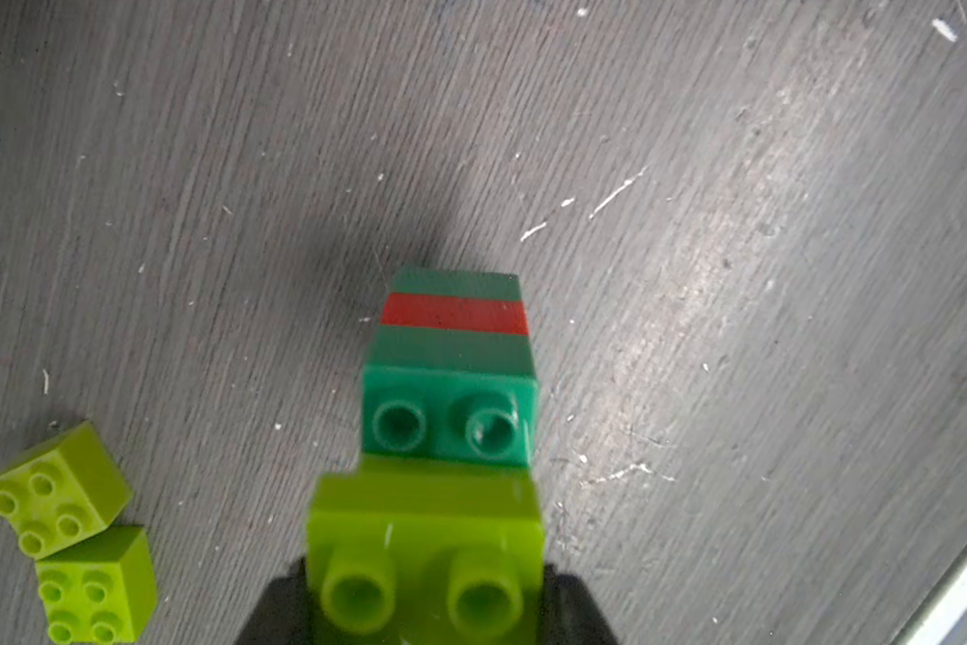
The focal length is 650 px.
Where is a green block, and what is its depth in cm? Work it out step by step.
Pixel: (58, 495)
Edge pixels: (32, 450), (86, 538)
Size in the image = √((86 − 32)² + (538 − 450)²) = 103 px
True size ≈ 3.3 cm
Depth = focal length × true size / size in the image = 650 × 3.3 / 103 = 20.8 cm
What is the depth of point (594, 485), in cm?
22.4
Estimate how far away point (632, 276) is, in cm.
20.5
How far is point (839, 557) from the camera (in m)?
0.22
